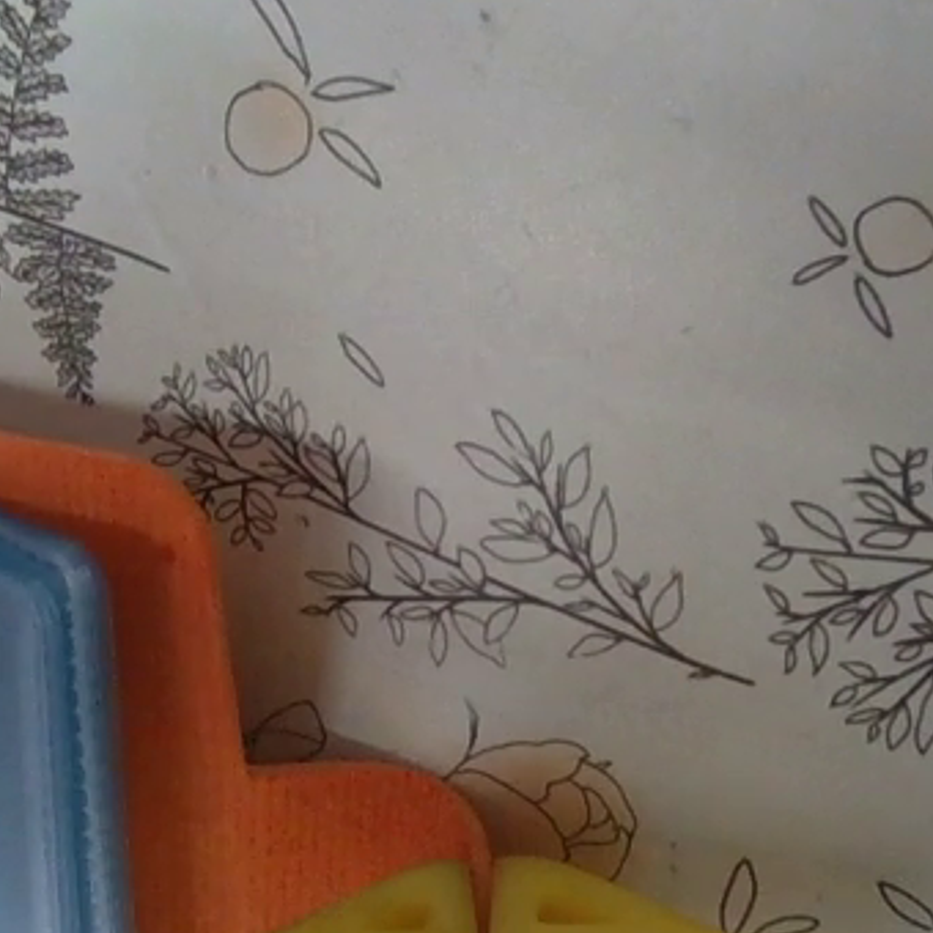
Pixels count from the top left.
[request] How far must I push the gripper forward so the fingertips line up with the card holder at (171, 646)?
[reply] 11 mm.
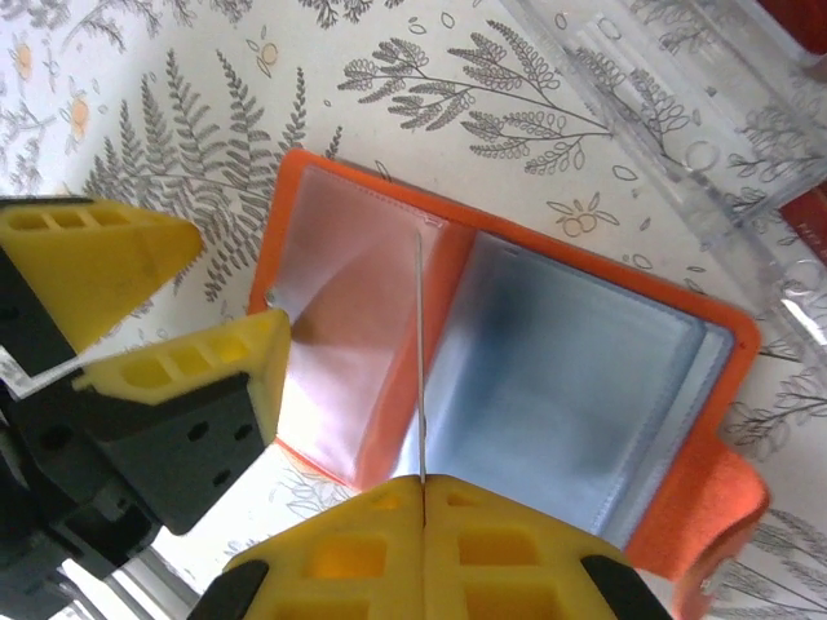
[request] How far must I push the gripper forward so the fingertips line up with the card holder at (704, 516)?
[reply] 23 mm.
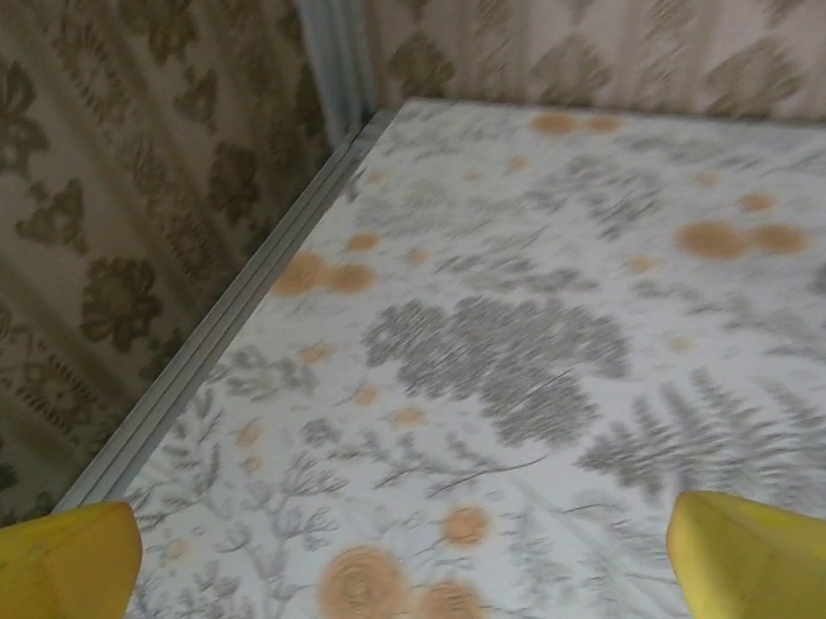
[request] How far must I push the gripper forward so the fingertips line up with the metal rail at (212, 343)?
[reply] 254 mm.
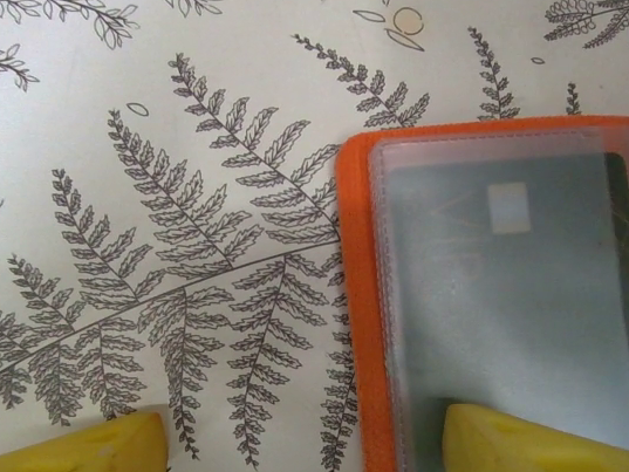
[request] How far must I push the gripper forward so the fingertips line up with the pale chip square?
[reply] 26 mm.
